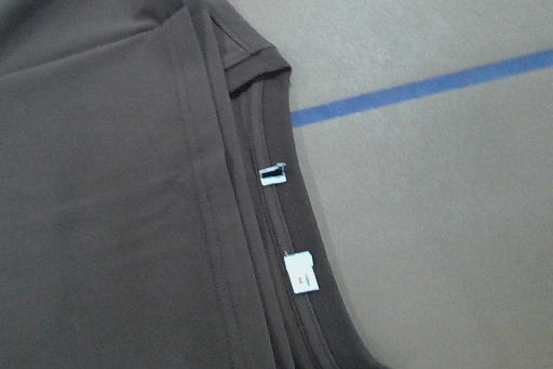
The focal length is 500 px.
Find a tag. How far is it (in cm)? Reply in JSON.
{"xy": [299, 263], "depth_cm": 24.4}
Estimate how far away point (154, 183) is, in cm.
27.8
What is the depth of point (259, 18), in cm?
30.4
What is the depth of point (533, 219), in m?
0.231
